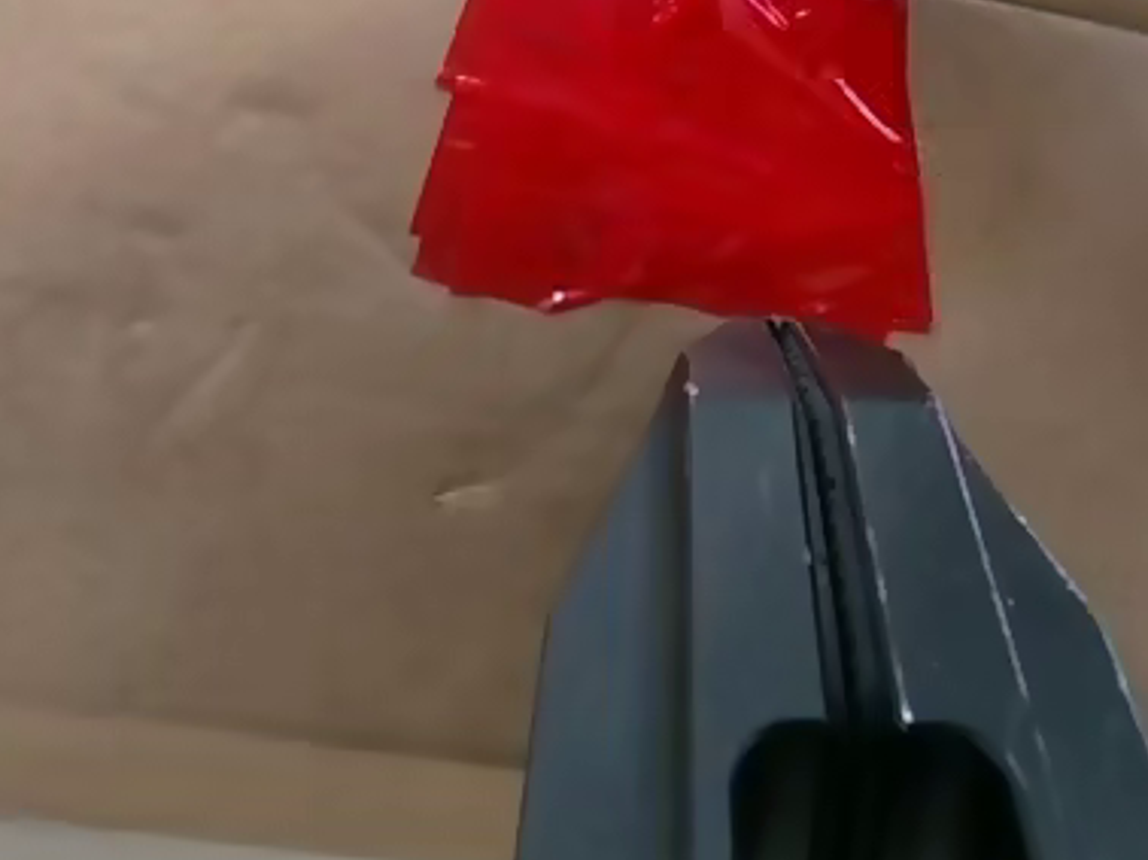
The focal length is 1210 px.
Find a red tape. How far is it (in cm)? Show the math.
Pixel: (681, 123)
Opposite edges: (443, 85), (909, 123)
Size in pixels = √((909 - 443)² + (123 - 85)²) = 468 px
Real size ≈ 5.0 cm
Depth = focal length × real size / size in pixels = 1210 × 5.0 / 468 = 12.9 cm
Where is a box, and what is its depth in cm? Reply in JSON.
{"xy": [147, 515], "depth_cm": 9.2}
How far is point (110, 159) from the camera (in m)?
0.112
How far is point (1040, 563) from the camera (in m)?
0.066
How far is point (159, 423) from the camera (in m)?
0.096
